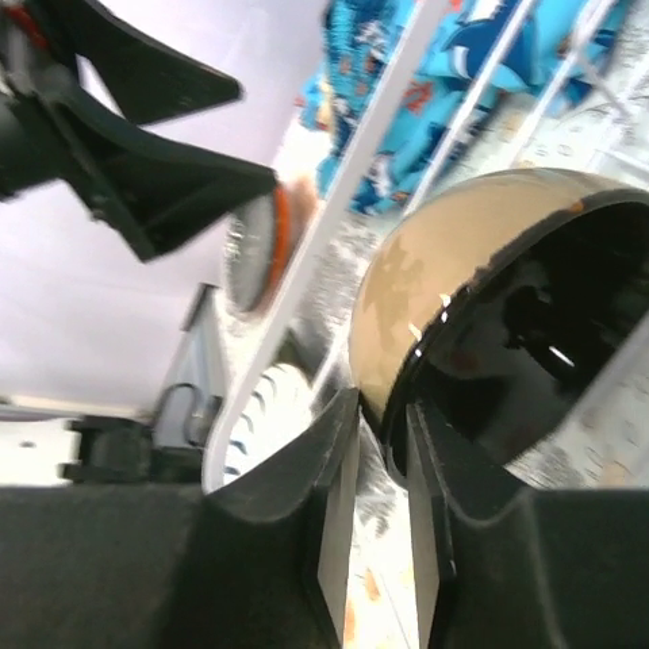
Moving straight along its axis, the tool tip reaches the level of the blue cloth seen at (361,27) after 0.318 m.
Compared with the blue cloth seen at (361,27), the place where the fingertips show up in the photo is lower.
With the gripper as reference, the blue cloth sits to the left.
